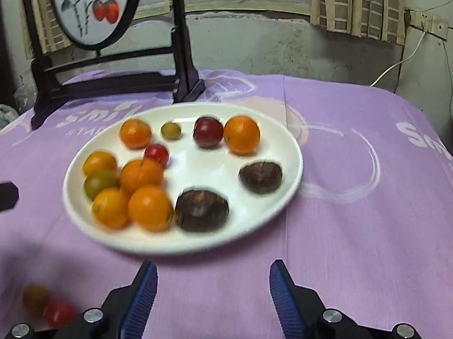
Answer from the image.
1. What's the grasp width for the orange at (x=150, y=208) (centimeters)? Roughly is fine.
Approx. 4 centimeters.
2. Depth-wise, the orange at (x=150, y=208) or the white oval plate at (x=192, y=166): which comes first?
The orange.
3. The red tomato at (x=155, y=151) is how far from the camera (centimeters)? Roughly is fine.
Approx. 28 centimeters.
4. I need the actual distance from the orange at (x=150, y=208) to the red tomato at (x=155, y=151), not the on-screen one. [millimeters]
Approx. 94 millimeters.
